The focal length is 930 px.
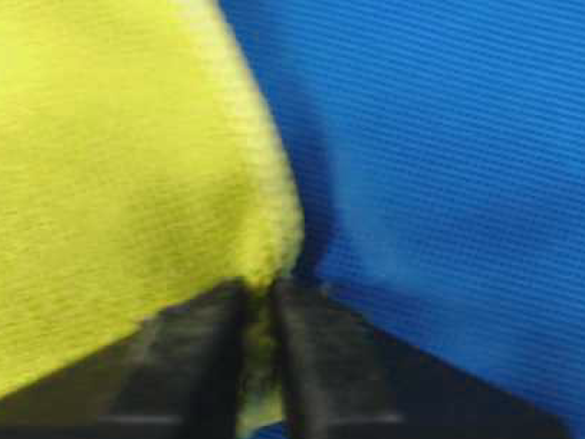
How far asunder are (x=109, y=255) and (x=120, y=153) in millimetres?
19

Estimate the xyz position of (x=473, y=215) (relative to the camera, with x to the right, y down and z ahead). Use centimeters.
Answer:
(3.3, -0.1, 17.1)

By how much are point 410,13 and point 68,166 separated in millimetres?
71

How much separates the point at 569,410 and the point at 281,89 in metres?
0.078

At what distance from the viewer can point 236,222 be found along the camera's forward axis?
0.173 meters

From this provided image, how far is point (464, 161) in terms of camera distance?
174 millimetres

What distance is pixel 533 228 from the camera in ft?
0.557

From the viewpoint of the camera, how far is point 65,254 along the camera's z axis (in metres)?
0.170

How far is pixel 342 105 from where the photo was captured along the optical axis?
17.6 cm

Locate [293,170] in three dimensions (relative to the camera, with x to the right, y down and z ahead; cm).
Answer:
(0.0, -0.9, 17.2)

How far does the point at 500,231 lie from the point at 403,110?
0.029 metres

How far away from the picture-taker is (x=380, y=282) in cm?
17.0

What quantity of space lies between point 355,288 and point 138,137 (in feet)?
0.160

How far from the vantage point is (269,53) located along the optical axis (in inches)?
6.94

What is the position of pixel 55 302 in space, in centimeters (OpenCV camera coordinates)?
(-4.3, 1.5, 17.0)

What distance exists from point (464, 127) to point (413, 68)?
15mm

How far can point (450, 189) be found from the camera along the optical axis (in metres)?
0.172

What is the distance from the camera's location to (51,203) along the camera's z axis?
172 millimetres
